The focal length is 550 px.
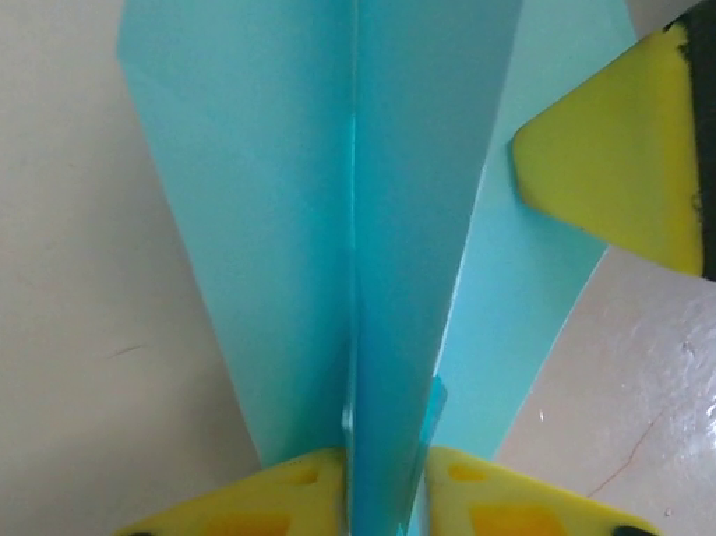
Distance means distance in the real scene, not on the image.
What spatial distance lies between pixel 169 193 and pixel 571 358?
0.327 ft

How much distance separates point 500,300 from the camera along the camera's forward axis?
0.387 ft

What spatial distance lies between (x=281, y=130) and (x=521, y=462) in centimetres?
9.7

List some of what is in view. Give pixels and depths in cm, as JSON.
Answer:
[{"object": "paper plane", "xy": [388, 145], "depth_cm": 9.2}]

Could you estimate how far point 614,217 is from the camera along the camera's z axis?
0.08m

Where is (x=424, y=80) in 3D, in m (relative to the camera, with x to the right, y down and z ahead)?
(0.011, -0.031, 0.090)

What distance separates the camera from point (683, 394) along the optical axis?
0.15 m

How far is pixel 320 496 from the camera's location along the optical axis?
2.87 inches

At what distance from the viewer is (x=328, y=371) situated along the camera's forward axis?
10.4 cm

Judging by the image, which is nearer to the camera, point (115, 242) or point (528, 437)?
point (115, 242)

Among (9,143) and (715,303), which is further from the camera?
(715,303)

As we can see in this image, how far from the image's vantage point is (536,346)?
0.13 m

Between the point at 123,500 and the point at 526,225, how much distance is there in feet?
0.31

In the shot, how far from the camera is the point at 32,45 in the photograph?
0.278ft

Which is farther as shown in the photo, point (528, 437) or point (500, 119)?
point (528, 437)

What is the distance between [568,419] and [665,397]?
0.03 m

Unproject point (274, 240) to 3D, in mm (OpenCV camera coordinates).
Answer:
(-15, -5, 97)

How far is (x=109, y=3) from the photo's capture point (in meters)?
0.09
